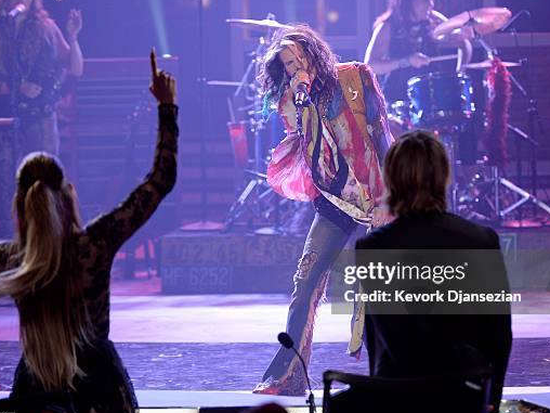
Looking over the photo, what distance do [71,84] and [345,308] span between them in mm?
7779

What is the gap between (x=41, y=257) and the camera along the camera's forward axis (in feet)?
20.3

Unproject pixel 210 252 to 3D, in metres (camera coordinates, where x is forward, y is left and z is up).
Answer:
(20.53, 0.65, -0.46)

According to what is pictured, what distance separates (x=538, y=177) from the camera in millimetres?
25724

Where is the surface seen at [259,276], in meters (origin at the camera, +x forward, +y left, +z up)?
(20.69, 0.16, -0.72)

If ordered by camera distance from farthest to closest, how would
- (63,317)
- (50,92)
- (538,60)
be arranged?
(538,60) → (50,92) → (63,317)

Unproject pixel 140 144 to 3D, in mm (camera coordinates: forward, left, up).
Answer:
(24809, 1654, 757)

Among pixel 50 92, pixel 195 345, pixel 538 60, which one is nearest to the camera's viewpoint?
pixel 195 345

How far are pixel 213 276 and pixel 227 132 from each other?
6.61 m

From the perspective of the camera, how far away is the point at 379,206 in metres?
10.9

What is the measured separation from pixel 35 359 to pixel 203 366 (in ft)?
21.8

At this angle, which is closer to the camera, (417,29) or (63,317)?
(63,317)

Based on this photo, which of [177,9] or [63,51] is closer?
[63,51]

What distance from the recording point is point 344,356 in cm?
1369

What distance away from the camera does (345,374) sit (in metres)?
5.86

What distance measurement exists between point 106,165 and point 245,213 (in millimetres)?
3178

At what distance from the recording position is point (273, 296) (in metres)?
20.1

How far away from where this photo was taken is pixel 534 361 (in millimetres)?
13011

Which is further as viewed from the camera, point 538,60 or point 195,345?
point 538,60

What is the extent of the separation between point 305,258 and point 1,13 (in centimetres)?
959

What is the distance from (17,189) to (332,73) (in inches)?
182

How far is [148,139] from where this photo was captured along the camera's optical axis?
972 inches

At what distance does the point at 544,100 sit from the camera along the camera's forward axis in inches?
1039
